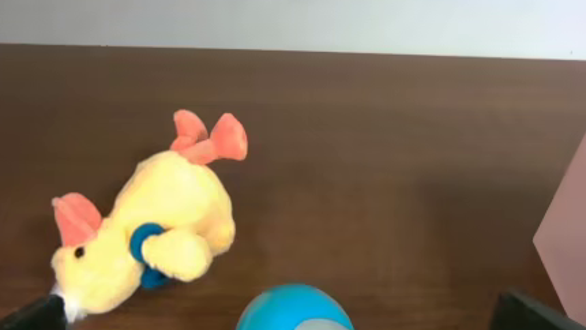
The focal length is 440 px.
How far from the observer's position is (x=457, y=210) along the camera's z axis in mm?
345

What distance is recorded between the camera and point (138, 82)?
510 millimetres

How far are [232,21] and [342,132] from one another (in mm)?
252

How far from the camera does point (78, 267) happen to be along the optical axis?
238 millimetres

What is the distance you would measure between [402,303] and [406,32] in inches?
16.18

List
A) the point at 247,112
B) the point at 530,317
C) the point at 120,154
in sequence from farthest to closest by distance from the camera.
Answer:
the point at 247,112
the point at 120,154
the point at 530,317

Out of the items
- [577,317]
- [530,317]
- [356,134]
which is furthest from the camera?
[356,134]

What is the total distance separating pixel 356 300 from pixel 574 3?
0.508 metres

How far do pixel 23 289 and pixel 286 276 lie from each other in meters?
0.165

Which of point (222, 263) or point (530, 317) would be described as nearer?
point (530, 317)

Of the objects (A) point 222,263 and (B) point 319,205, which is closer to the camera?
(A) point 222,263

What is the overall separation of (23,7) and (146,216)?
1.593 feet

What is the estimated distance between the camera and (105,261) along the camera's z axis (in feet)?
0.792

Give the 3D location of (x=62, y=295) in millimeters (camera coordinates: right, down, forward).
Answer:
(-126, 71, 238)

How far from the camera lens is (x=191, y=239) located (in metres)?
0.243

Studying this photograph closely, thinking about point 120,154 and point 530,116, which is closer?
point 120,154

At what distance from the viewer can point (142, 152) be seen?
1.302 feet

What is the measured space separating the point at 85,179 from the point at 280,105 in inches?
8.14

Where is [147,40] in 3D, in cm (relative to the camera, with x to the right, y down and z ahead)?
(-19.8, -17.0, 59.7)

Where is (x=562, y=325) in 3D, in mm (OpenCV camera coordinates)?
(46, 27, 76)

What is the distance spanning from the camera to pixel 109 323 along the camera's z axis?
255 millimetres

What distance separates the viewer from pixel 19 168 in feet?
1.224

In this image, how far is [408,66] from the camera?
56.4cm
